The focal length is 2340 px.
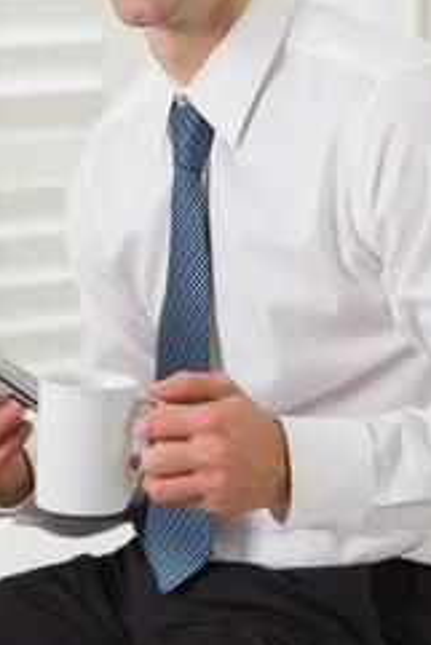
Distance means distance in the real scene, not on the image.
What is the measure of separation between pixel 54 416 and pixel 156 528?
0.32 m

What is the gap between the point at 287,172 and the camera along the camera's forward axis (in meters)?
1.91

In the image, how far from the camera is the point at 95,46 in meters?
3.33

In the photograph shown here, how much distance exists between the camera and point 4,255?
331cm

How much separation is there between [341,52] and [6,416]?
0.40m

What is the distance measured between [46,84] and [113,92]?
0.10m

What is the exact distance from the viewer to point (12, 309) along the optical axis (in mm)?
3318

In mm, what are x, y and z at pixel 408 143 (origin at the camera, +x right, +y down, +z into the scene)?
(148, -138, 1805)

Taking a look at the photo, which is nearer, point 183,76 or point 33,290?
point 183,76

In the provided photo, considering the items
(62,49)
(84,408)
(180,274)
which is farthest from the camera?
(62,49)

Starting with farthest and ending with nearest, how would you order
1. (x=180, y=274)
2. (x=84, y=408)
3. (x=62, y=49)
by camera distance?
(x=62, y=49)
(x=180, y=274)
(x=84, y=408)

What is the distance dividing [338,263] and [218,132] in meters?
0.17

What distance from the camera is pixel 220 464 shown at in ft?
5.53

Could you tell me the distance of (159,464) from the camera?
5.56 ft

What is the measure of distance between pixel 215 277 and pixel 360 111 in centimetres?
20

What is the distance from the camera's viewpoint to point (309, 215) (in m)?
1.88

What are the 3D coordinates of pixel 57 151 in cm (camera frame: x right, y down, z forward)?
(-22, -24, 330)

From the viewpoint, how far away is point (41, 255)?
333 cm

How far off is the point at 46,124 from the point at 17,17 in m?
0.16

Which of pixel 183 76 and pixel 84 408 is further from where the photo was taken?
pixel 183 76

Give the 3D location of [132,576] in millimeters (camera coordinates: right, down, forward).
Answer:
(-71, 217, 1995)

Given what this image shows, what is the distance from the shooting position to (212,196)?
198 cm
